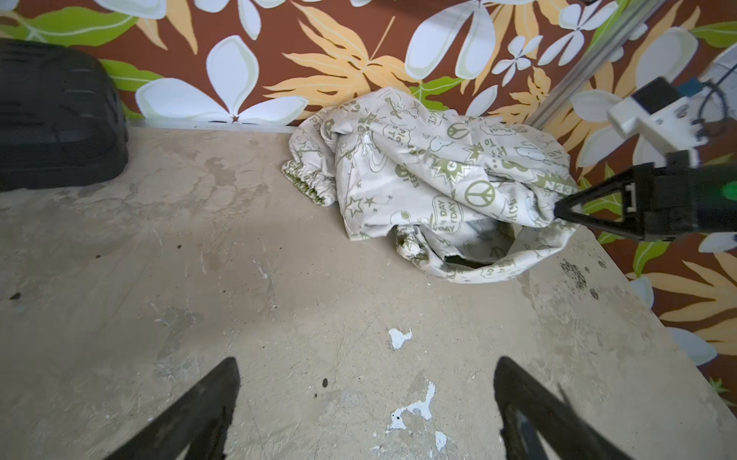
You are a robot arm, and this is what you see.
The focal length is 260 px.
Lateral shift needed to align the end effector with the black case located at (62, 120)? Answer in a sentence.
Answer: Measured sideways from the fingers, the position of the black case located at (62, 120) is 10.7 in to the left.
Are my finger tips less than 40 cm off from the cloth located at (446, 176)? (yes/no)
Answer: Yes
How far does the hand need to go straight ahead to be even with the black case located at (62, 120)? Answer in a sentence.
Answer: The approach depth from the fingertips to the black case located at (62, 120) is about 7.2 in.
